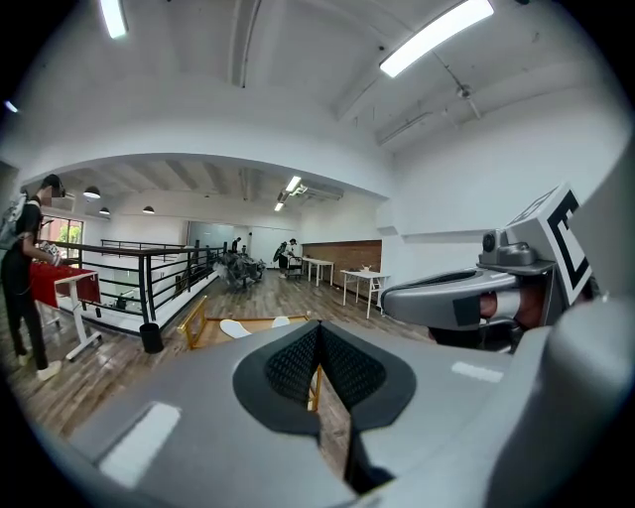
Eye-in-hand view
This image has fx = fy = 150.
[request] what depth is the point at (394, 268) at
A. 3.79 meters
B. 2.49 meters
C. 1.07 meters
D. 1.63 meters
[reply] B
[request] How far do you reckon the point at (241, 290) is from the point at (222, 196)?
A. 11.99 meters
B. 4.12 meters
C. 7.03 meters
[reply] B
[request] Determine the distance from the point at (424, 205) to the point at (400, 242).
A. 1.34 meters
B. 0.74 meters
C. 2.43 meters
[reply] B
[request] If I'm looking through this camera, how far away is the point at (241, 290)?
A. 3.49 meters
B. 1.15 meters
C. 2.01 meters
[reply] A
